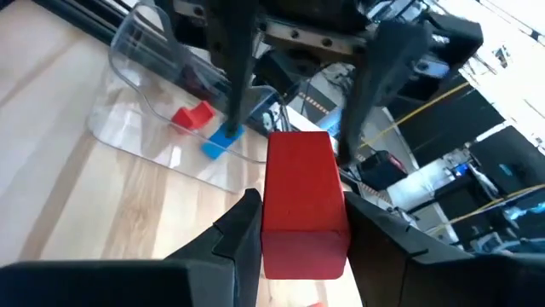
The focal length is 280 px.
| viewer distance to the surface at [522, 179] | 2.40 m. |
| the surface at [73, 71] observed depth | 0.34 m. |
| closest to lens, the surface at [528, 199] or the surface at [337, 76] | The surface at [528, 199]. |
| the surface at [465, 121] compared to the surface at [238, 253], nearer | The surface at [238, 253]. |
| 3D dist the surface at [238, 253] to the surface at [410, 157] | 4.26 m. |
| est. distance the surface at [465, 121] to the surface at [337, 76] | 1.89 m. |
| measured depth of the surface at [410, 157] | 3.88 m. |
